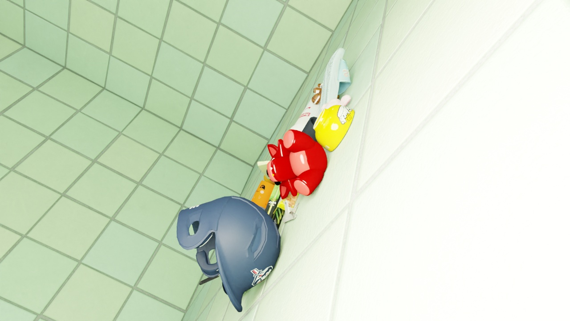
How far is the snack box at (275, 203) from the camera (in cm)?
116.7
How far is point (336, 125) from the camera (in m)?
0.98
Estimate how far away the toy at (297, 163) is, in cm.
100.4
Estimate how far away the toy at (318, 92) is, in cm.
133.1
